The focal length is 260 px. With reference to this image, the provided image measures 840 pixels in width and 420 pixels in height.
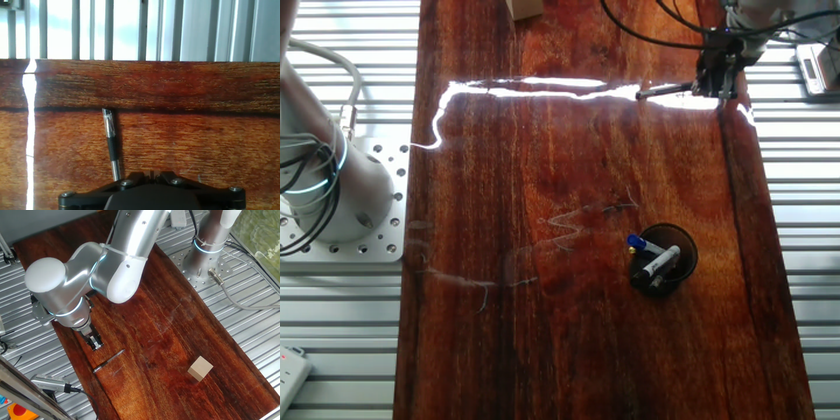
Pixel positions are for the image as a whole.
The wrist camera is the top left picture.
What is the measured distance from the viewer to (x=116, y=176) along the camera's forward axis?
1.077 ft

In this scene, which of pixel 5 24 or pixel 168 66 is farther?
pixel 5 24

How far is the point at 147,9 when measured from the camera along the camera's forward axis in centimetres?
30.1

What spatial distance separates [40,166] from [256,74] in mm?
288

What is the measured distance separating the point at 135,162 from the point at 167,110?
0.253 feet

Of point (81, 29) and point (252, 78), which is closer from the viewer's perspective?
point (252, 78)

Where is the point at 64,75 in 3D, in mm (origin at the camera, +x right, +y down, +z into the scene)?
(-92, -36, 325)

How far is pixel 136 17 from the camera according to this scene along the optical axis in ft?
0.998

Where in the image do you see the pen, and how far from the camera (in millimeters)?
(111, 145), 319 millimeters

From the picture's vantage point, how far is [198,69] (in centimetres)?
30.0

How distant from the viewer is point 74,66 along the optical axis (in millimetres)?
322

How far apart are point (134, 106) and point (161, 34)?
91mm

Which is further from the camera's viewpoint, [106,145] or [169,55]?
[106,145]

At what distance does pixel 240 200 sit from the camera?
0.114 meters

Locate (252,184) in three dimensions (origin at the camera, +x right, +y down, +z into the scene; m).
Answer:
(0.134, 0.095, 0.308)

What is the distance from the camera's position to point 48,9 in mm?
319

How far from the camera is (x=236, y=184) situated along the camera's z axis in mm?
312

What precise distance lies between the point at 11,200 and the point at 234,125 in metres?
0.303
